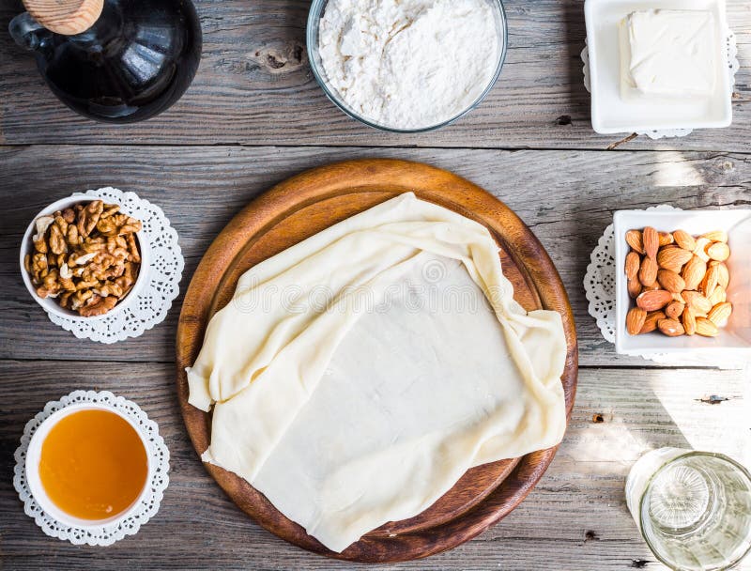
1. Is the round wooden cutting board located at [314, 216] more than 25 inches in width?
nope
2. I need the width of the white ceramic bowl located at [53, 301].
approximately 3.6 inches
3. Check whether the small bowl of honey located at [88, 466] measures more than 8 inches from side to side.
nope
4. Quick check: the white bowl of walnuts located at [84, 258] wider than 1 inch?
yep
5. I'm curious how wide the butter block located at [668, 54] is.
approximately 2.8 inches
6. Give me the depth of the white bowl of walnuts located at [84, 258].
approximately 24.9 inches
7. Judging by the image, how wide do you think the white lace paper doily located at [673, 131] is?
approximately 4.6 inches
